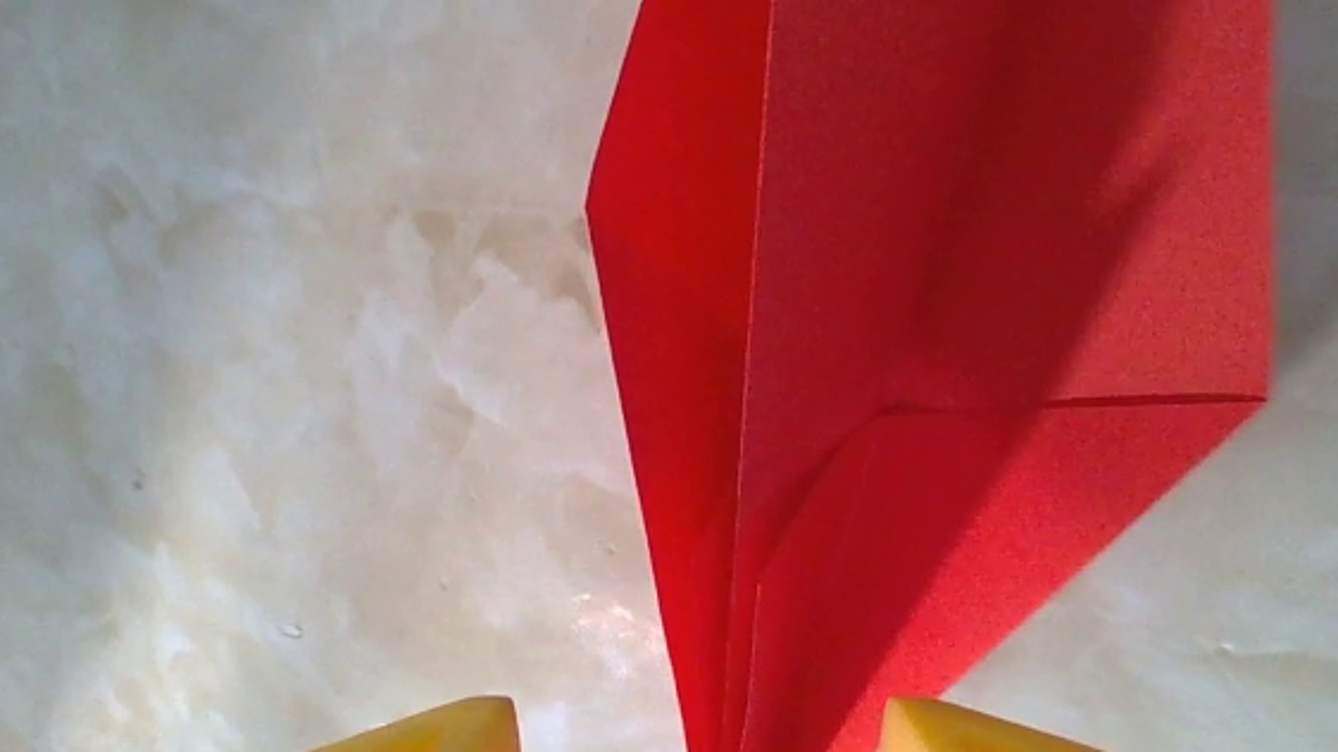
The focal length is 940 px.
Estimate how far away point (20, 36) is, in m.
0.228
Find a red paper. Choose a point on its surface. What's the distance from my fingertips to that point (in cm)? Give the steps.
Where the fingertips would meet: at (702, 744), depth ~ 9.3 cm
Red paper: at (929, 191), depth ~ 13.2 cm
Forward = object depth - fingertip depth = 13.2 - 9.3 = 3.9 cm
Right of the fingertips ~ 3.2 cm
Down from the fingertips ~ -6.3 cm
Distance = sqrt(forward**2 + right**2 + down**2) = sqrt(3.9**2 + 3.2**2 + (-6.3)**2) = 8.1 cm
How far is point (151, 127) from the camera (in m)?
0.214
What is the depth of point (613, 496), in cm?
17.7
